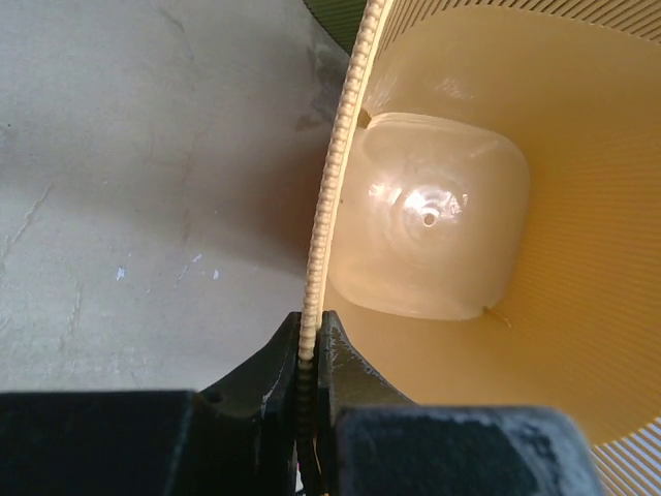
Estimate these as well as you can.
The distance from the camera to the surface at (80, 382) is 245 millimetres.
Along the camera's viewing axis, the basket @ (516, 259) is 314 millimetres out.
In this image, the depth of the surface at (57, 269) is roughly 225 millimetres.
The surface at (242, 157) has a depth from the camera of 308 millimetres.
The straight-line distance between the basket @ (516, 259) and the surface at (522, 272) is 11 millimetres.
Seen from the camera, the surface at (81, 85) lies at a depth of 219 millimetres.
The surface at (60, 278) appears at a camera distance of 227 millimetres.
